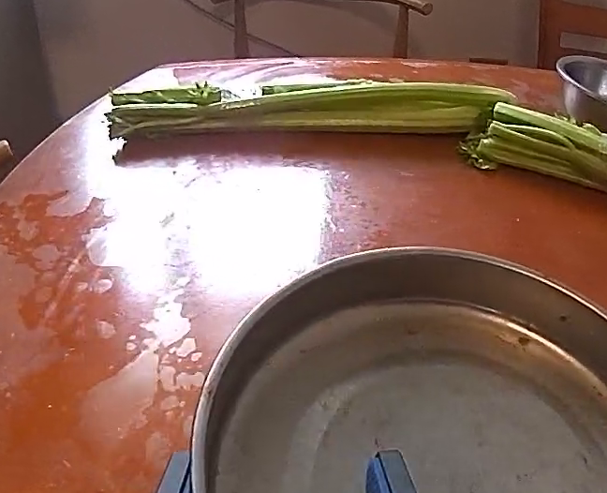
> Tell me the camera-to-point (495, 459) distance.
It's about 140 mm away.
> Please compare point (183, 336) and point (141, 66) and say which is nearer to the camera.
Point (183, 336) is closer.
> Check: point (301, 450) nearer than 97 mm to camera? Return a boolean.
false
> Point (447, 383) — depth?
About 156 mm from the camera.
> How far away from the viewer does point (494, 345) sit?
Approximately 165 mm.
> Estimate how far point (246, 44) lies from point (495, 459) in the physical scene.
About 1327 mm.
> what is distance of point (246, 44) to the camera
About 1334 mm.
